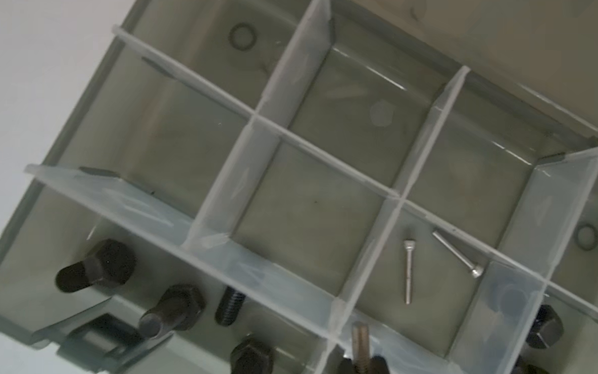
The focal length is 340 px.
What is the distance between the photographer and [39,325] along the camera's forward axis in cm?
17.7

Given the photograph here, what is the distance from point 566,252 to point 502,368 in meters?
0.094

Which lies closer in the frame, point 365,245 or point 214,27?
point 365,245

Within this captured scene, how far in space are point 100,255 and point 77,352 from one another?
43mm

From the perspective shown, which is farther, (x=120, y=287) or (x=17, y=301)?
(x=120, y=287)

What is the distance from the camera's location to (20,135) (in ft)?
0.750

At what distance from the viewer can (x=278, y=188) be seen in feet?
0.667

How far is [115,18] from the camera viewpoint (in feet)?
0.736

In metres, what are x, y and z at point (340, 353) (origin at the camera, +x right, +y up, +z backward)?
(0.025, -0.089, -0.195)

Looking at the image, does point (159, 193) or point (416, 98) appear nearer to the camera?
point (416, 98)

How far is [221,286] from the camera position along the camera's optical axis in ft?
0.676

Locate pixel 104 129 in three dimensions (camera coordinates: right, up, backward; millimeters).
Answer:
(-94, 27, -190)

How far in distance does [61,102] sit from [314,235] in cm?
16.4

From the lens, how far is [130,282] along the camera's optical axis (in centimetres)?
21.4

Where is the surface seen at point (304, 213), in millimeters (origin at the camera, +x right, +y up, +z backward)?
(5, -14, -201)

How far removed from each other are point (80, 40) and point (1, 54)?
4.4 cm

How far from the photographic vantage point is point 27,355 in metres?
0.223

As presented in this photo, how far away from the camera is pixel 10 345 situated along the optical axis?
22.5 centimetres

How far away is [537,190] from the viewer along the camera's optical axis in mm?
168

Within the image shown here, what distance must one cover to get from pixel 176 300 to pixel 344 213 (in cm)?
9.9

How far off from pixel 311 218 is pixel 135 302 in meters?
0.109
